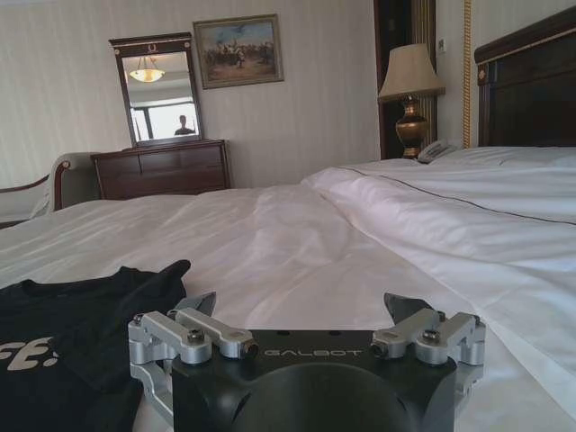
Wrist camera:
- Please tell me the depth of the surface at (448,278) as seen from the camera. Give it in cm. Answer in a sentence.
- The estimated depth of the surface at (448,278) from the camera is 43.1 cm.
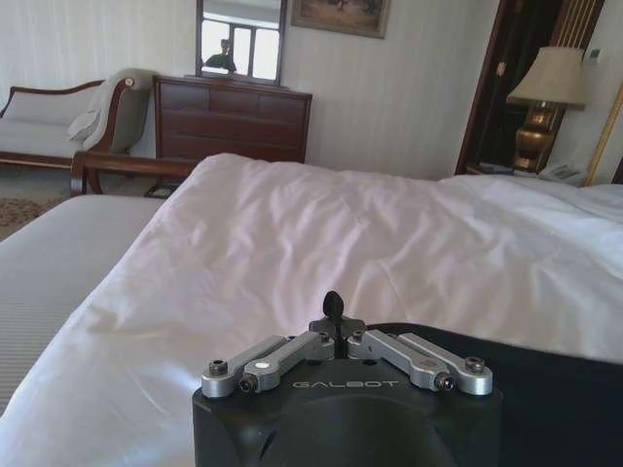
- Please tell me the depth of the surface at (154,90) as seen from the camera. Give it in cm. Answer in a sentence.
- The estimated depth of the surface at (154,90) from the camera is 278.4 cm.
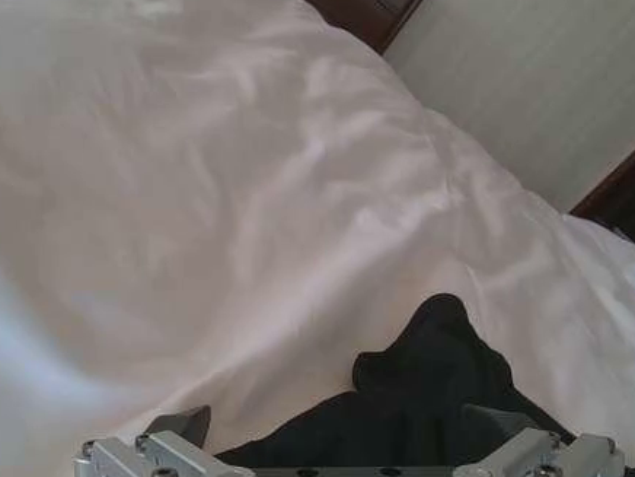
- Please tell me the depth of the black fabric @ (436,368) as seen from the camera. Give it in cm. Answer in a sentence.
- The estimated depth of the black fabric @ (436,368) from the camera is 30.6 cm.
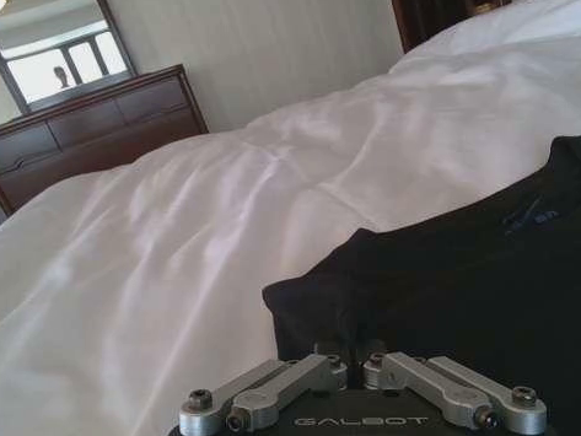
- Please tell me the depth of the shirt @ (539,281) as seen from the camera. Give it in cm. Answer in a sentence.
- The estimated depth of the shirt @ (539,281) from the camera is 22.6 cm.
